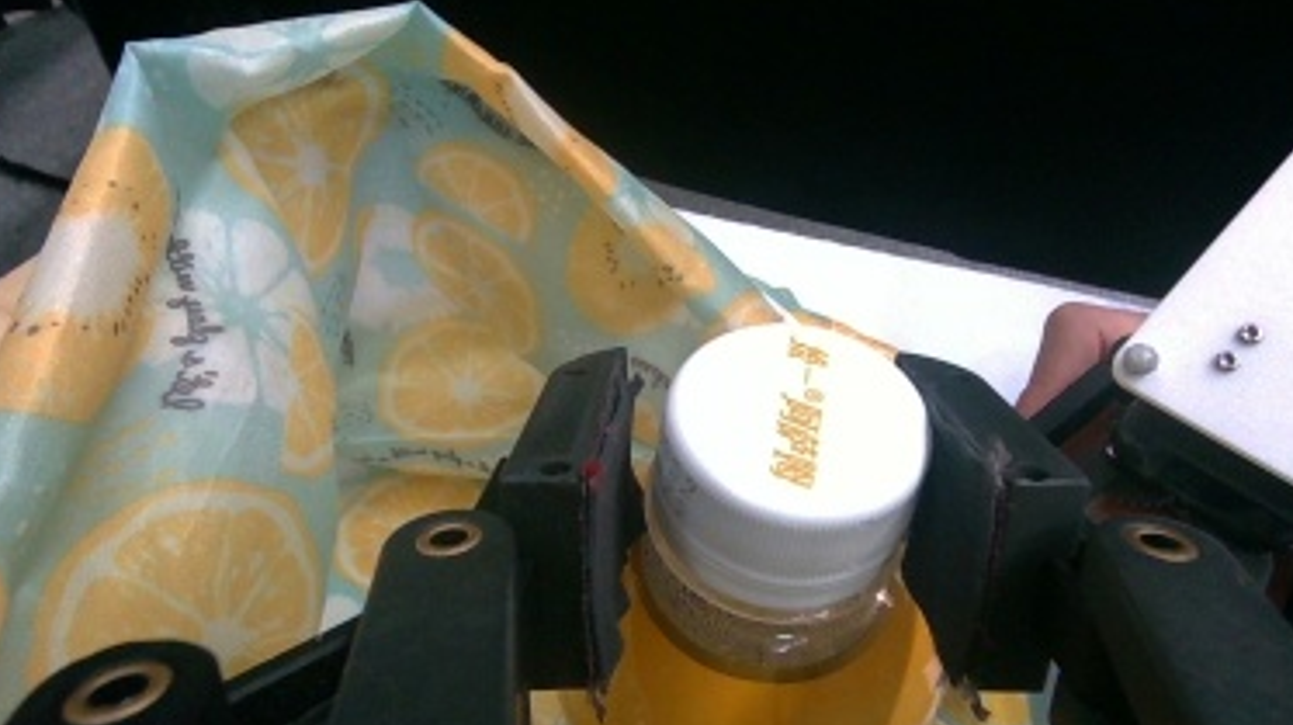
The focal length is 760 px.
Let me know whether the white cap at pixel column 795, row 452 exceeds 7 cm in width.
Nope.

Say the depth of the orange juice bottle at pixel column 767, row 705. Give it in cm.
9.5 cm.

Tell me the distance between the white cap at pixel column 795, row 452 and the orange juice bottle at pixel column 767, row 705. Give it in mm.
34 mm.

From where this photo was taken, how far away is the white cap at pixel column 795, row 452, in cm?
8.6 cm.

